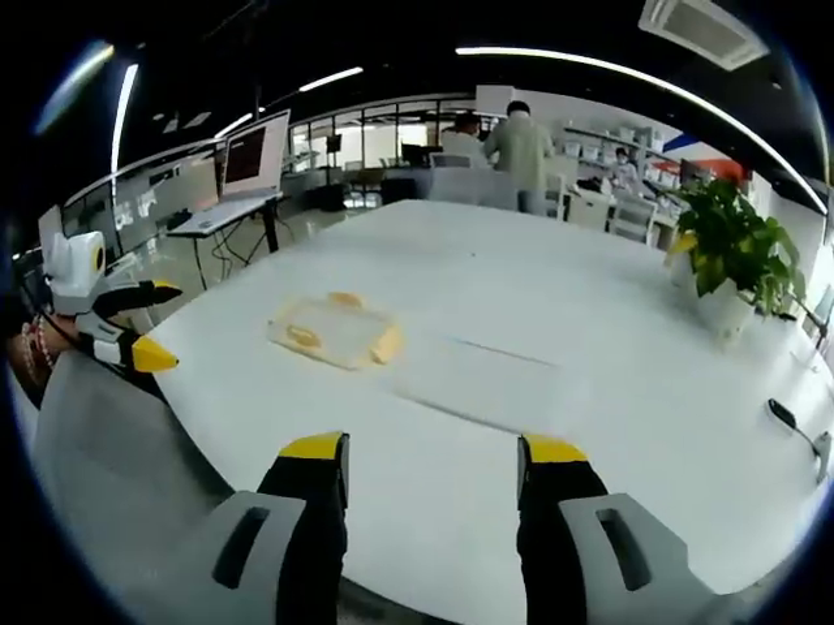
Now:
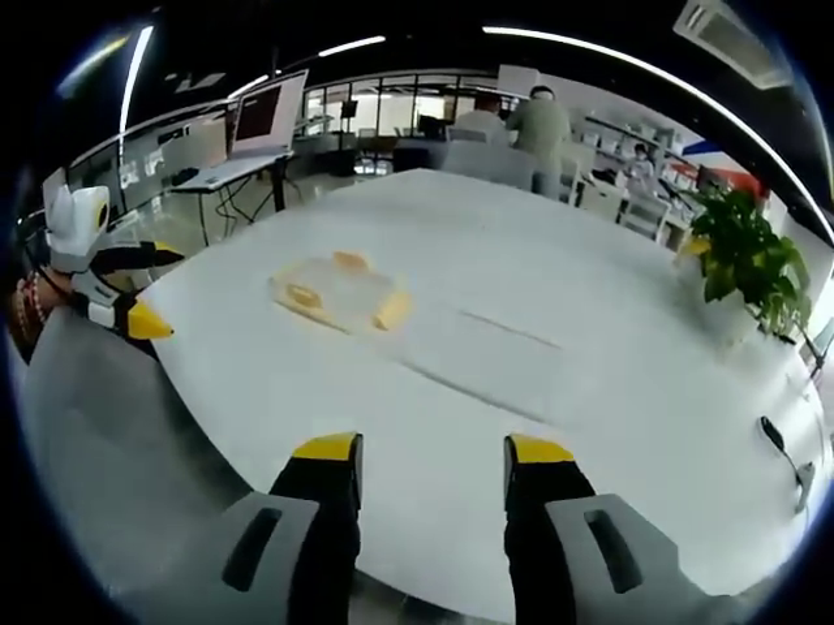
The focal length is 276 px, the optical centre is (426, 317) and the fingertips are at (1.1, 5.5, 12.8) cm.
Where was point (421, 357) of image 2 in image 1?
[420, 387]
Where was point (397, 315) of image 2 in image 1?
[394, 349]
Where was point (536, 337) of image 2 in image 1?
[531, 358]
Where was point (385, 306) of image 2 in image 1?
[381, 341]
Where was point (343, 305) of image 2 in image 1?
[341, 343]
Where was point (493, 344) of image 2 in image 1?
[488, 369]
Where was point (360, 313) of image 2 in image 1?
[358, 349]
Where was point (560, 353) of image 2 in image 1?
[556, 371]
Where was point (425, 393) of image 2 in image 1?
[425, 422]
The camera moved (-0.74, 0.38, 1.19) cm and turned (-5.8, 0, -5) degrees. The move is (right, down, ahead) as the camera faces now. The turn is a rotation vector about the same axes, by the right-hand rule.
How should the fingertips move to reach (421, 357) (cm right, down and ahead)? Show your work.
In image 1: (420, 387)
Lens distortion: small
Without the rotation = (420, 387) rotated by (5.8, 0, 5) degrees = (415, 357)
Shift in x = 415 − 421 = -6 px, too small to triangulate
Estimated depth ≈ 28.2 cm
Right of the camera = (x − centre x) × depth / focal length = (421 − 426) × 28.2 / 276 = -0.5 cm
Down from the camera = (y − centre y) × depth / focal length = (357 − 317) × 28.2 / 276 = 4.1 cm
Offset = (right, down, depth) − fingertips = (-0.5, 4.1, 28.2) − (1.1, 5.5, 12.8) = (-1.6, -1.4, 15.4) cm
Would the fingertips close on that exact spot? no
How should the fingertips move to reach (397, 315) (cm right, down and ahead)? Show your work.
In image 1: (394, 349)
Lens distortion: small
Without the rotation = (394, 349) rotated by (5.8, 0, 5) degrees = (393, 318)
Shift in x = 393 − 397 = -4 px, too small to triangulate
Estimated depth ≈ 33.0 cm
Right of the camera = (x − centre x) × depth / focal length = (397 − 426) × 33.0 / 276 = -3.5 cm
Down from the camera = (y − centre y) × depth / focal length = (315 − 317) × 33.0 / 276 = -0.2 cm
Offset = (right, down, depth) − fingertips = (-3.5, -0.2, 33.0) − (1.1, 5.5, 12.8) = (-4.6, -5.7, 20.2) cm
Would the fingertips close on that exact spot? no
